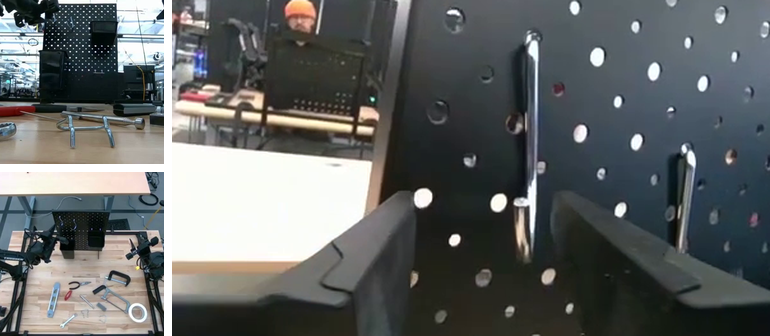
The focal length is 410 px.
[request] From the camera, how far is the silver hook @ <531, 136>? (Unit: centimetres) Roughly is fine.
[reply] Roughly 13 centimeters
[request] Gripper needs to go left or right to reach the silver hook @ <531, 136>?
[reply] Right
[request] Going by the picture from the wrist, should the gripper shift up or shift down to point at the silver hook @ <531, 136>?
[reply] Up
